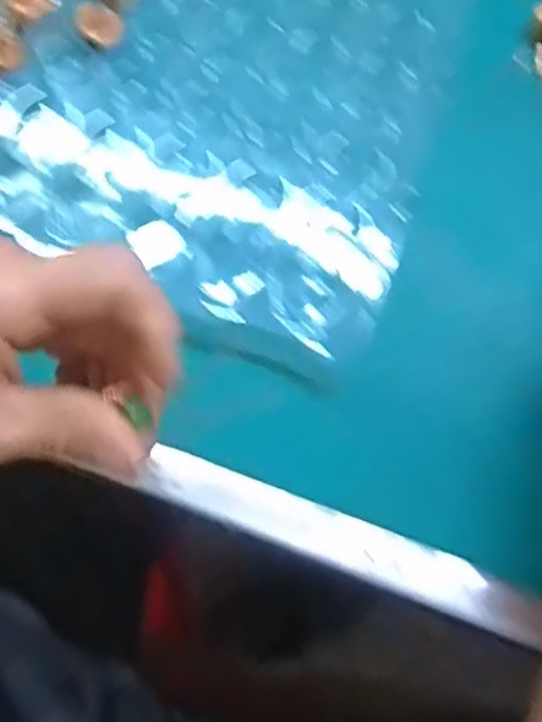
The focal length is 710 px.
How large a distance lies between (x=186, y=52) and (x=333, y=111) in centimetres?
8.1

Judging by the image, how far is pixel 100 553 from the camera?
0.546 m

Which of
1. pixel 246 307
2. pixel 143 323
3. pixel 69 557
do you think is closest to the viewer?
pixel 143 323

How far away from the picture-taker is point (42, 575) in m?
0.539

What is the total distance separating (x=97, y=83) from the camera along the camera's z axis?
1.125ft

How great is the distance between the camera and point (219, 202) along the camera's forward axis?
13.48 inches

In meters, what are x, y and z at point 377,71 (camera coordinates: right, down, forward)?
(0.055, -0.152, 0.363)

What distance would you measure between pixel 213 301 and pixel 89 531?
28.1 cm

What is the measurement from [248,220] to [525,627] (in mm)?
212

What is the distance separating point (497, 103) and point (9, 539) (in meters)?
0.440

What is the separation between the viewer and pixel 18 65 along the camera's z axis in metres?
0.336

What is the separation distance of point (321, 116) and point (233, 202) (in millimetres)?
64

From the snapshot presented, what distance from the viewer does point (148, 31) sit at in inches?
13.68

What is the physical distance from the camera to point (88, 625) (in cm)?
54.5

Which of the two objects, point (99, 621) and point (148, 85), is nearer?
point (148, 85)

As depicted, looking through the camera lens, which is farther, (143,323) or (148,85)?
(148,85)

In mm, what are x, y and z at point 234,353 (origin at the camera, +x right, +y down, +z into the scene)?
(-18, -5, 334)

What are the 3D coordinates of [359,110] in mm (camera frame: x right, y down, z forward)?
(44, -127, 354)

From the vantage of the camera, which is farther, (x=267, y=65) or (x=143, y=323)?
(x=267, y=65)

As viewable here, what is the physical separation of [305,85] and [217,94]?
46mm

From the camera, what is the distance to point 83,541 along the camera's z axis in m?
0.544

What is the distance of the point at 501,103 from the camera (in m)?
0.376

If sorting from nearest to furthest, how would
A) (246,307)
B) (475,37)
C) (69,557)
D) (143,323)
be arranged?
1. (143,323)
2. (246,307)
3. (475,37)
4. (69,557)
